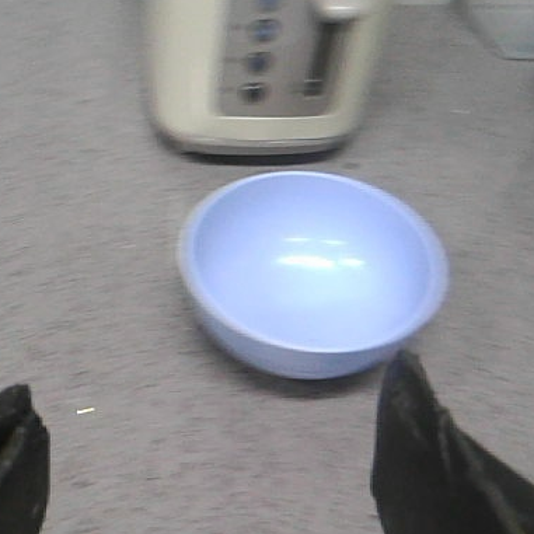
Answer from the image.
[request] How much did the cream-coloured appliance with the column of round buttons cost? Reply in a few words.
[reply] Can't tell from the photo.
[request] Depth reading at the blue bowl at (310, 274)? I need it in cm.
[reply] 40.4 cm
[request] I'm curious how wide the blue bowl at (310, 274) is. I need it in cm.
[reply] 13.2 cm
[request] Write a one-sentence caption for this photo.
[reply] An empty light blue bowl sits on a grey surface in front of a cream-coloured appliance.
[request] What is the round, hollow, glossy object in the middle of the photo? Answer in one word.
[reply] Bowl
